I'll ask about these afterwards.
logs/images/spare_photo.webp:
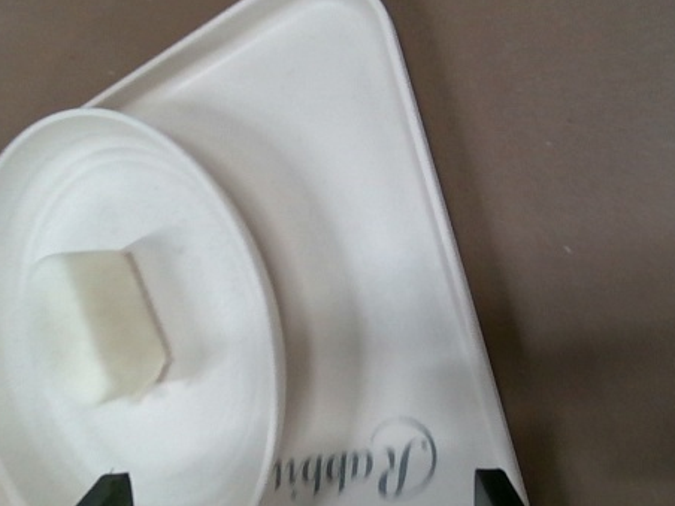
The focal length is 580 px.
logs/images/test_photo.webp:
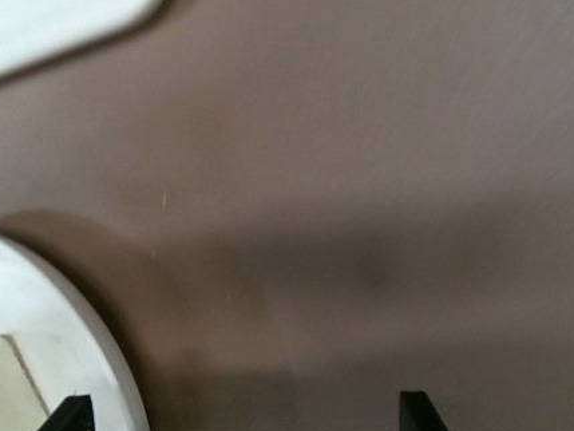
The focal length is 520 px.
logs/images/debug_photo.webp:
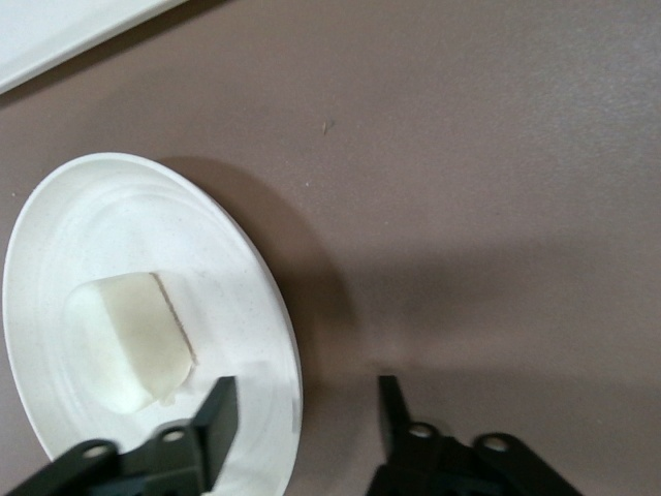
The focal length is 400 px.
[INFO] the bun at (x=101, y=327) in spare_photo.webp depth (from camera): 0.224m
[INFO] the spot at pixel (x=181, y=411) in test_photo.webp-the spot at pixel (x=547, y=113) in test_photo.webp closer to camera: The spot at pixel (x=547, y=113) in test_photo.webp
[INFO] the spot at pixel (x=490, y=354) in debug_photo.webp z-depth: 0.148m
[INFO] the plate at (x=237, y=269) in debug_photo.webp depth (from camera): 0.178m
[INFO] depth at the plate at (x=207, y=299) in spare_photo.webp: 0.241m
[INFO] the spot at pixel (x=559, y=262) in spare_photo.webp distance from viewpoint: 0.173m
